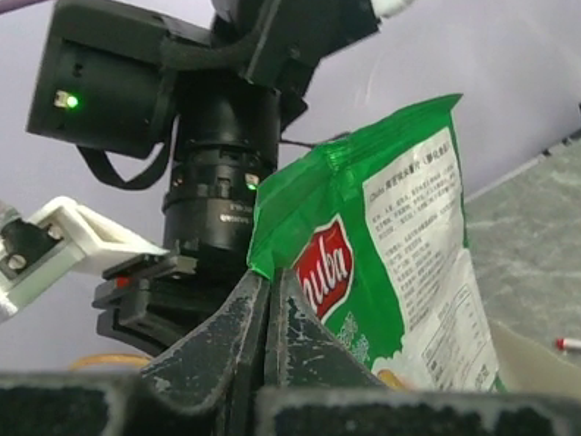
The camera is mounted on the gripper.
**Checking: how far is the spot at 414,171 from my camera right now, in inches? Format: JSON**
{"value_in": 9.5}

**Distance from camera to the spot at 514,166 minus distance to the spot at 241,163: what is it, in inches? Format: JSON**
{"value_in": 21.7}

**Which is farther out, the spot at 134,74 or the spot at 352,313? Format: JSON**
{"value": "spot at 134,74"}

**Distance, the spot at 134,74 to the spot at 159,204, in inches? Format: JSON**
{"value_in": 19.0}

